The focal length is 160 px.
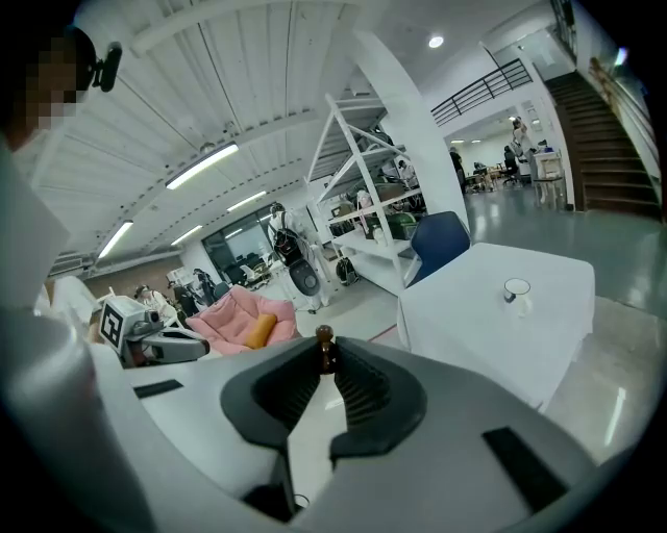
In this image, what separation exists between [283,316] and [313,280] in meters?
0.842

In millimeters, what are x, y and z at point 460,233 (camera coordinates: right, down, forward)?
(903, -217, 930)

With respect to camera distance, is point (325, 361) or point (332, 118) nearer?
point (325, 361)

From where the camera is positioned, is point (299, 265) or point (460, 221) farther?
point (299, 265)

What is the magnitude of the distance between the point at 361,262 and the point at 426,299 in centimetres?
213.8

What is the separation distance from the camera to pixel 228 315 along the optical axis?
1286mm

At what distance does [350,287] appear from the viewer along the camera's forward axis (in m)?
2.451

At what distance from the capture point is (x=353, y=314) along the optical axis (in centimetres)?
181.9

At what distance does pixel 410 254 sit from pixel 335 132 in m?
1.752

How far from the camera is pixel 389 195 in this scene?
1.276 metres

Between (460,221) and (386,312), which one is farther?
(386,312)

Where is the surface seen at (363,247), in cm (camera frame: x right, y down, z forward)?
(37.1, -20.6, 187.8)

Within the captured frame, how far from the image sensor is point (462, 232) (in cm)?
91.9

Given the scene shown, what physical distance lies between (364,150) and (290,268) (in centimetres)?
162.6

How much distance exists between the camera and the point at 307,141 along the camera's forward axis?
312.6 centimetres

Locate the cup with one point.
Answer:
(516, 290)

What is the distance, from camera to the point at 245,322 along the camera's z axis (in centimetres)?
132.1

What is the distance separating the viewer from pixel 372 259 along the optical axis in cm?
261.9
